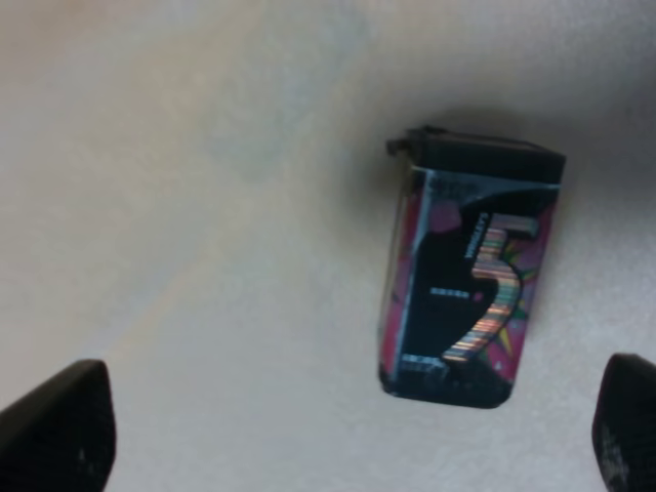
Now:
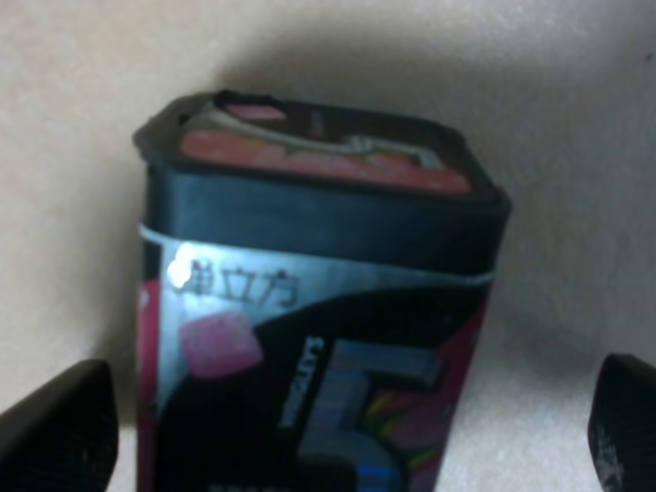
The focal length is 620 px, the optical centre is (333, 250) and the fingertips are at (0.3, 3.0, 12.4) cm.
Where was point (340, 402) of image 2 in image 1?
[493, 245]
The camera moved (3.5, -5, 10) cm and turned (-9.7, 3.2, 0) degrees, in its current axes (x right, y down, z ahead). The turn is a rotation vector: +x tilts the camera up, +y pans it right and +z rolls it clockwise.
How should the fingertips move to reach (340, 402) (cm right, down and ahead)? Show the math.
In image 1: (493, 245)
Lens distortion: small
Without the rotation = (493, 245) rotated by (9.7, -3.2, 0) degrees = (459, 140)
Disparity in y = 140 - 402 = -262 px
Pixels from centre = 140 - 250 = -110 px
Depth = (focal length * move down - pixels from centre * move ahead) / disparity = (620 * (-5) - (-110) * 10) / (-262) = (-3100 - (-1100)) / (-262) = -2000 / (-262) = 7.6 cm
Right of the camera = (x - centre x) * depth / focal length = (340 - 333) * 7.6 / 620 = 0.1 cm
Down from the camera = (y - centre y) * depth / focal length = (402 - 250) * 7.6 / 620 = 1.9 cm
Offset = (right, down, depth) - fingertips = (0.1, 1.9, 7.6) - (0.3, 3.0, 12.4) = (-0.2, -1.1, -4.8) cm
If I closed now, would that point be between the fingertips? no
